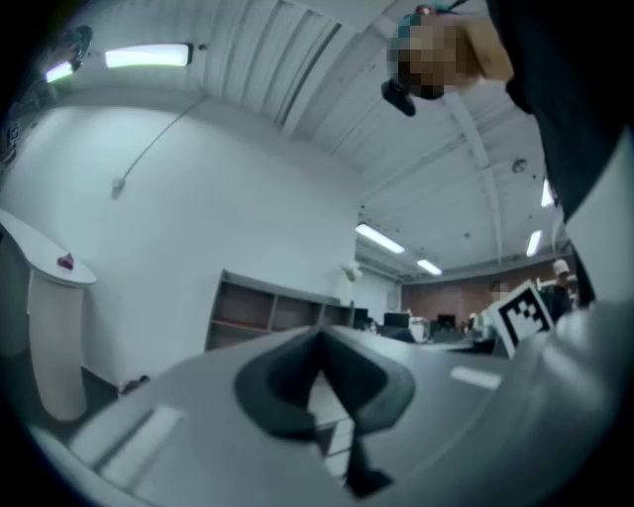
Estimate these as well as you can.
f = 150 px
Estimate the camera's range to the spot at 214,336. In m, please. Roughly 0.65 m.
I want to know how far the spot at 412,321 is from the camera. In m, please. 2.49 m, roughly.
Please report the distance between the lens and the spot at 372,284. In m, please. It's 5.42 m away.
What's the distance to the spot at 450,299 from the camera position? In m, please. I'd say 4.28 m.
